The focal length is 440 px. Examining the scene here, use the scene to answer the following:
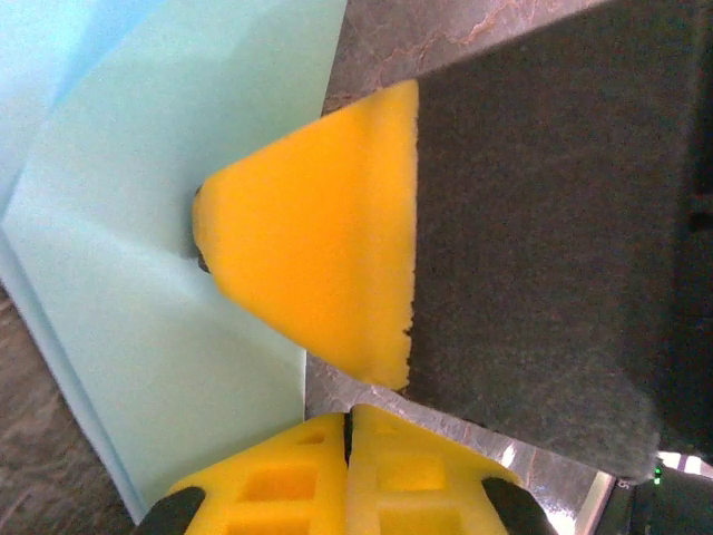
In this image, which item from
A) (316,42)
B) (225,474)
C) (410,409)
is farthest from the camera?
(410,409)

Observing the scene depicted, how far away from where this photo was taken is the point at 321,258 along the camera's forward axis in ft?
0.169

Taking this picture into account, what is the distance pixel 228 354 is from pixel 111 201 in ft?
0.105

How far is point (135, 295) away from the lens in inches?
2.59

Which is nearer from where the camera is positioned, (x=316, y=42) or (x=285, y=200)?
(x=285, y=200)

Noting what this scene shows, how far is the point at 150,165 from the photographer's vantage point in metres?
0.065

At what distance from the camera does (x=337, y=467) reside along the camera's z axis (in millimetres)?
68

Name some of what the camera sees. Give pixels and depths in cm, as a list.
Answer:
- paper [146, 280]: 6.7 cm

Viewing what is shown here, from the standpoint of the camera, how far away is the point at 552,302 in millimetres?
48

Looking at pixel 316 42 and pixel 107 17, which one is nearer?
pixel 107 17

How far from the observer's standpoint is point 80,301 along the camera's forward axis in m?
0.061

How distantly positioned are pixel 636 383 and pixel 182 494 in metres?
0.061

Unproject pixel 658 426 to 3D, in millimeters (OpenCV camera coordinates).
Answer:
(37, 19, 52)

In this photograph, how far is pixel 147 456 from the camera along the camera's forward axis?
0.069m

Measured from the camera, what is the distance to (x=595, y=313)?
4.8 cm

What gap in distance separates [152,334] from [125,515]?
0.028m

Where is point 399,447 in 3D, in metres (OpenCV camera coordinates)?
(0.008, 0.030, 0.073)

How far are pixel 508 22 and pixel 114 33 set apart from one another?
0.417 ft
